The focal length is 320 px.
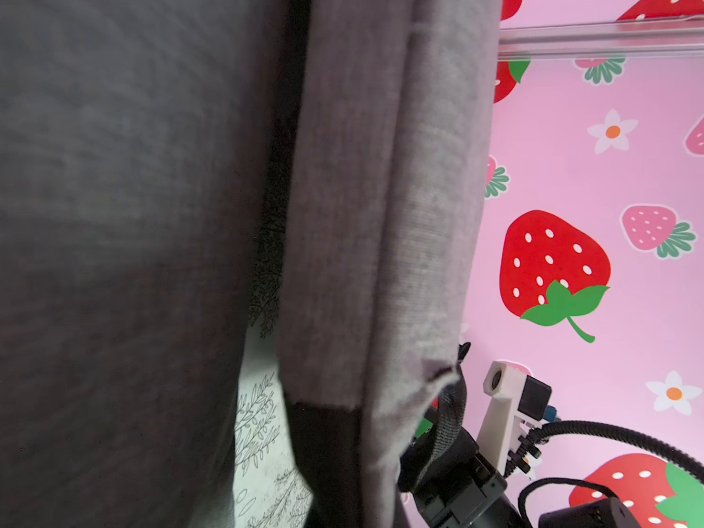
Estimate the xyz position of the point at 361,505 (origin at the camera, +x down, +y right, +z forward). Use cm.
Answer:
(4.4, 0.2, 6.1)

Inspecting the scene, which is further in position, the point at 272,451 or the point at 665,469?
the point at 665,469

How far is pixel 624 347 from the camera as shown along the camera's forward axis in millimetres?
495

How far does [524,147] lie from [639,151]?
0.522 feet

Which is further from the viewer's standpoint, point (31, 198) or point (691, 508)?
point (691, 508)

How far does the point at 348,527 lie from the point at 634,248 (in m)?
0.62

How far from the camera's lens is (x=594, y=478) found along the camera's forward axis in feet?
1.71

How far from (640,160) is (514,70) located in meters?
0.24

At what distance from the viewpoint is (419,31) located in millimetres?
53

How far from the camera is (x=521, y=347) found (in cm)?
56.4

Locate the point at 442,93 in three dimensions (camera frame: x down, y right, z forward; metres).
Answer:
(-0.028, 0.016, 0.057)

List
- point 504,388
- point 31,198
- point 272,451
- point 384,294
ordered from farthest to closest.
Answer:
point 504,388
point 272,451
point 384,294
point 31,198

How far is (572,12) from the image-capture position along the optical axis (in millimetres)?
470

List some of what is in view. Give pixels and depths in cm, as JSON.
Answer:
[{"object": "laptop bag", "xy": [381, 222], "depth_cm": 5.6}]

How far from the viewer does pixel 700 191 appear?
17.72 inches

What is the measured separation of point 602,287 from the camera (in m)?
0.51

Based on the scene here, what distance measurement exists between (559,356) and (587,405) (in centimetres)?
8.5

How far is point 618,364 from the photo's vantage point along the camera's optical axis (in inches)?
19.63
